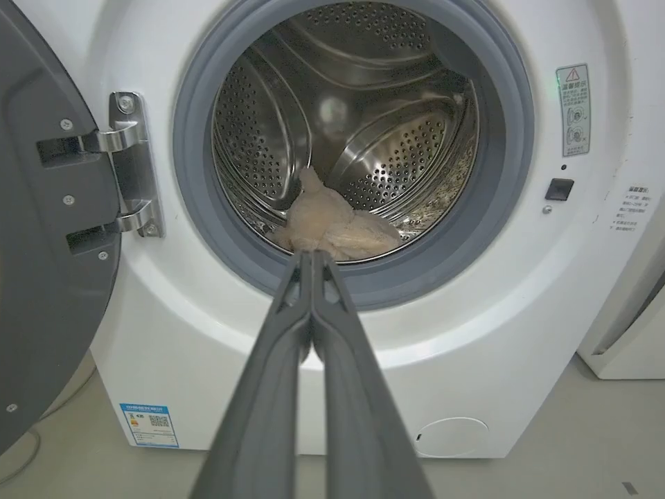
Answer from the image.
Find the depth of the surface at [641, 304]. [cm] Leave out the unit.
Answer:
66.7
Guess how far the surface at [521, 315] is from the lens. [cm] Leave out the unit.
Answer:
39.8
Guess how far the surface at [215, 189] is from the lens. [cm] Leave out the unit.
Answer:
35.6
